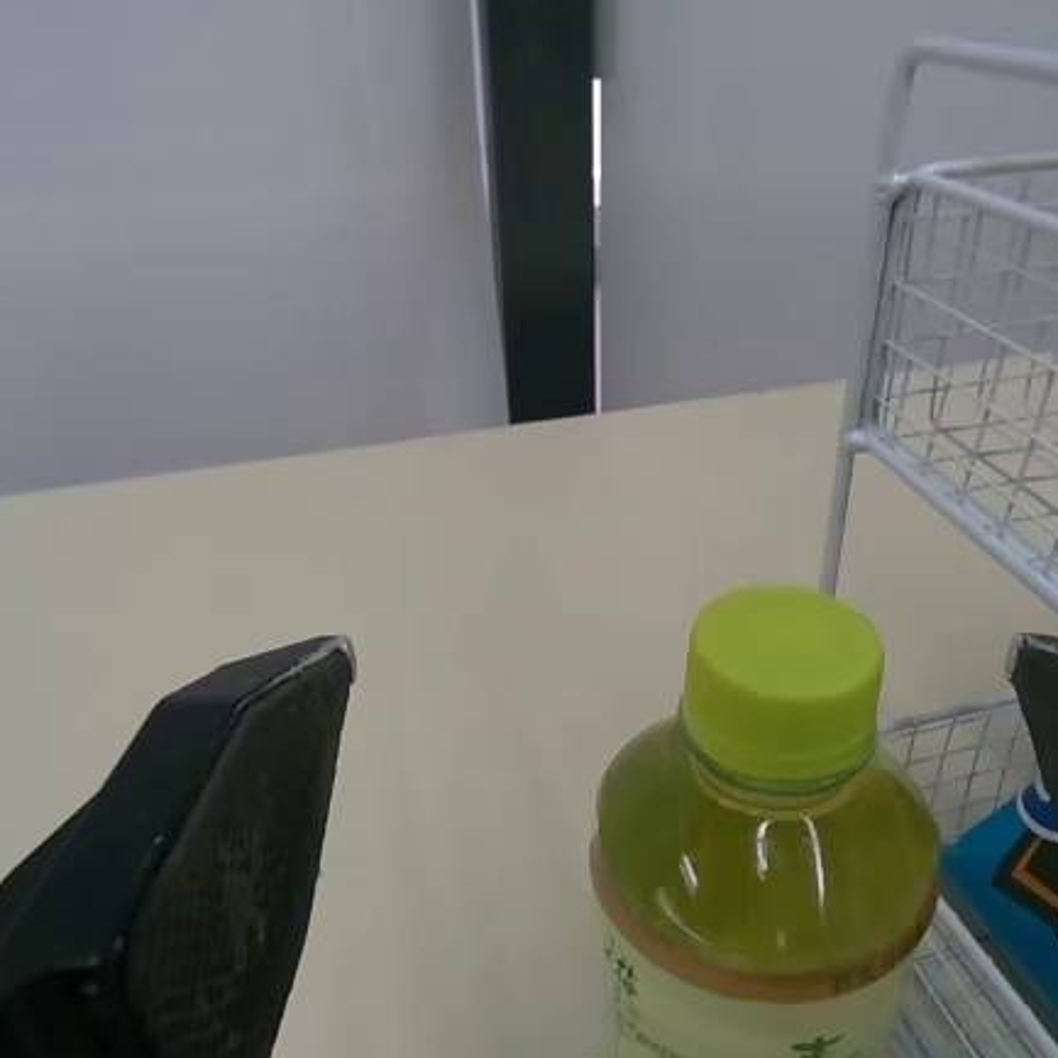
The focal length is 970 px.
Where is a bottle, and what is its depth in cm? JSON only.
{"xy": [758, 915], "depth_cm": 14.8}
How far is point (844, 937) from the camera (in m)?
0.147
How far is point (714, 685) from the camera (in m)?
0.141
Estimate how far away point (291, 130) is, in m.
0.581
